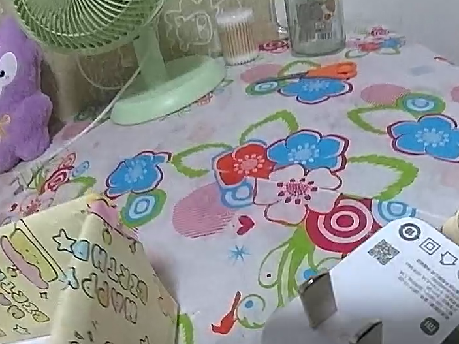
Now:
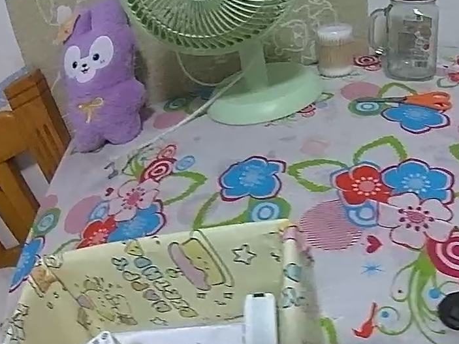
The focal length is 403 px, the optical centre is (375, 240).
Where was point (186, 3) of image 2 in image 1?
[63, 2]
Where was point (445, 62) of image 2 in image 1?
[358, 35]
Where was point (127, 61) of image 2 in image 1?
[31, 74]
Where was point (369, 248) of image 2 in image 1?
[240, 230]
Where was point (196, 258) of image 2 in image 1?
[24, 251]
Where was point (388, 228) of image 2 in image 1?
[264, 205]
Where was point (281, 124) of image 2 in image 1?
[175, 116]
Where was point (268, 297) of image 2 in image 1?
hidden
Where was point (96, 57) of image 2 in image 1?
[1, 74]
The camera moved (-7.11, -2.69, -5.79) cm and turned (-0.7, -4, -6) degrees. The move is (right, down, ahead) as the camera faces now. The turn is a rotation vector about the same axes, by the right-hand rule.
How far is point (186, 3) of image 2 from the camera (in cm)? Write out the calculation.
Same point in image 1: (63, 2)
Lens distortion: too large to triangulate
Depth by eye ≈ 33.5 cm
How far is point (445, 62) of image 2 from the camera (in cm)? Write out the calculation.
Same point in image 1: (358, 35)
Lens distortion: too large to triangulate
Depth by eye ≈ 62.1 cm
